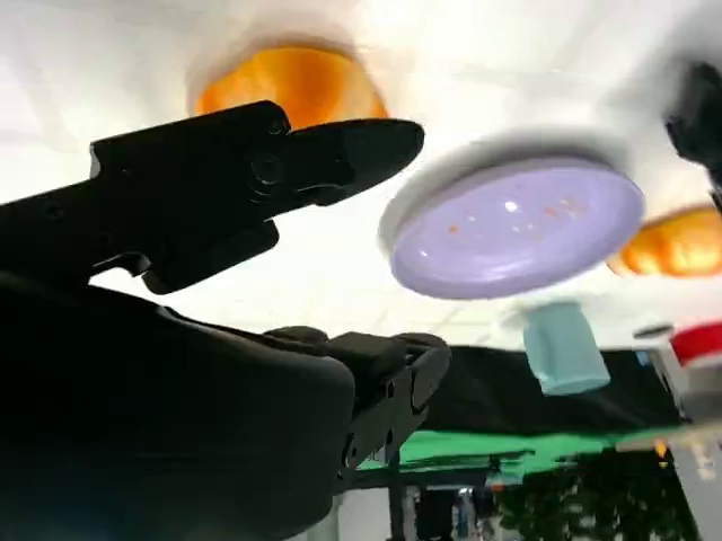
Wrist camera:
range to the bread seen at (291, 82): 7.6 inches
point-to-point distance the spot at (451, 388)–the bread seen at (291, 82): 25.5 inches
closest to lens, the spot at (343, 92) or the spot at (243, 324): The spot at (343, 92)
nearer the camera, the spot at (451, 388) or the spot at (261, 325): The spot at (261, 325)
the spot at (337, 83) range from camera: 7.8 inches
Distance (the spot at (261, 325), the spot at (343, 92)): 14.1 inches
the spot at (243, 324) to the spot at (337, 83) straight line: 14.1 inches
